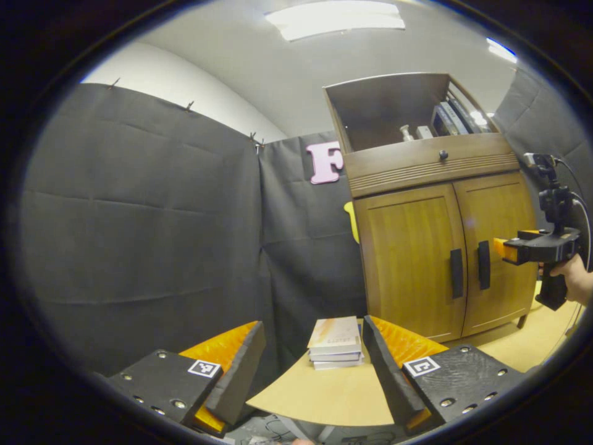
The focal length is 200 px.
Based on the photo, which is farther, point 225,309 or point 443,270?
point 225,309

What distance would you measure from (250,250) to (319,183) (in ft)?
2.182

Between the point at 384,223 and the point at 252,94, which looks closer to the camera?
the point at 384,223

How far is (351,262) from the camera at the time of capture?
1126mm

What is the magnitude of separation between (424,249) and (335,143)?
1150 mm

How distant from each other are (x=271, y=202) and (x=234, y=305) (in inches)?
30.16

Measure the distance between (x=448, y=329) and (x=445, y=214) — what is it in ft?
1.436

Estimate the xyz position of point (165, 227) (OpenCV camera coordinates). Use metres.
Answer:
(-0.588, 0.024, 0.743)

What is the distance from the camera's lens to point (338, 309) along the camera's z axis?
3.596ft

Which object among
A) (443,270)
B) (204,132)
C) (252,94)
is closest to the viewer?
(443,270)

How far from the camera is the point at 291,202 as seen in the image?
50.81 inches

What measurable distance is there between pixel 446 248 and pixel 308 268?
832mm

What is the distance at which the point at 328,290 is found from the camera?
112.5cm

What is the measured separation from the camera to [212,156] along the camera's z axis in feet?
3.593

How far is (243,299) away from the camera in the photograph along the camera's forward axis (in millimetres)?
933

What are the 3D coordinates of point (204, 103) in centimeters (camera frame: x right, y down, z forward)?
(-91.0, -129.2, 142.7)

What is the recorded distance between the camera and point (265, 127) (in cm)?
233.5

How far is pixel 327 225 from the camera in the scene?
3.968 feet

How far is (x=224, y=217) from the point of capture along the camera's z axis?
103.6 cm

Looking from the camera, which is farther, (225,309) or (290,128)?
(290,128)

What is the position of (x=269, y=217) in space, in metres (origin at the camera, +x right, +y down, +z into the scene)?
(-0.179, -0.039, 1.273)

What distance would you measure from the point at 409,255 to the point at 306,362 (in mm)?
604

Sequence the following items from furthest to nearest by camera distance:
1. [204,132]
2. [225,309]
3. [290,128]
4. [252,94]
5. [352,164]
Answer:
[290,128]
[252,94]
[204,132]
[225,309]
[352,164]
